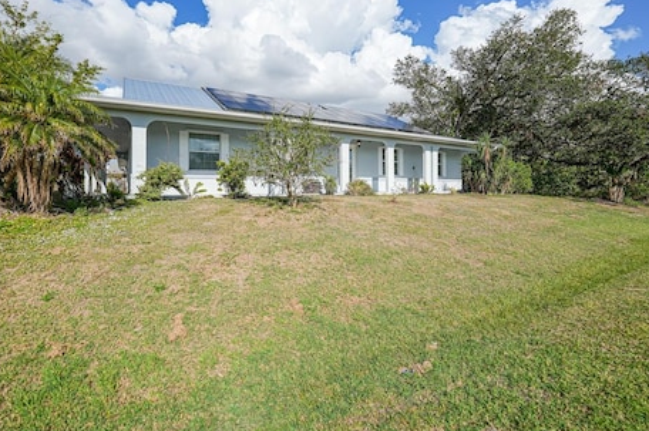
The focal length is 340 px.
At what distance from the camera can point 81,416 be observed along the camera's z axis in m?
2.58

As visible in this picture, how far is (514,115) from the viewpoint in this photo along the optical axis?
969 inches

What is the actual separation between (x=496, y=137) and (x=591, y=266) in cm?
2155

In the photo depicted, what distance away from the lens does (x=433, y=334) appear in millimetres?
4074

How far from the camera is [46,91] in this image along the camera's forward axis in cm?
603

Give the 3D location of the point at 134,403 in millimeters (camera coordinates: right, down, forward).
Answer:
(-1532, 1486, 2768)

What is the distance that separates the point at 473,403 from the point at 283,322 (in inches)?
80.3

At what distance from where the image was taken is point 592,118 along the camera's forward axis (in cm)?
1878

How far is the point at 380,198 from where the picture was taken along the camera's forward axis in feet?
42.0

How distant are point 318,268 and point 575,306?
348cm

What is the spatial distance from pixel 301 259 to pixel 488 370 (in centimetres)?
320

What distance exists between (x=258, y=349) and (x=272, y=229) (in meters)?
3.75

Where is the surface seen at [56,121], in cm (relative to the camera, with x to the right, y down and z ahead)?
(-508, -179, 601)

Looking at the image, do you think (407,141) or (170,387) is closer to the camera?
(170,387)

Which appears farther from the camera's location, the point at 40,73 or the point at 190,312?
the point at 40,73

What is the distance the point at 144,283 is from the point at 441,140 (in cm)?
1607

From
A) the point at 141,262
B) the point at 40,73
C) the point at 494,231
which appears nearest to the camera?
the point at 141,262

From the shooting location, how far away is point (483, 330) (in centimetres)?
416

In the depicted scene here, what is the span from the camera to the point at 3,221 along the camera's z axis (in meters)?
5.68

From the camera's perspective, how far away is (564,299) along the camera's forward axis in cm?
511

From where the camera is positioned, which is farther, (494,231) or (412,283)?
(494,231)

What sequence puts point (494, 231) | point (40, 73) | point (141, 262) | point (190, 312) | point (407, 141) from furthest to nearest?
point (407, 141) → point (494, 231) → point (40, 73) → point (141, 262) → point (190, 312)

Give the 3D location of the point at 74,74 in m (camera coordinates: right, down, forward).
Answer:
(-5.43, -3.06, 6.84)
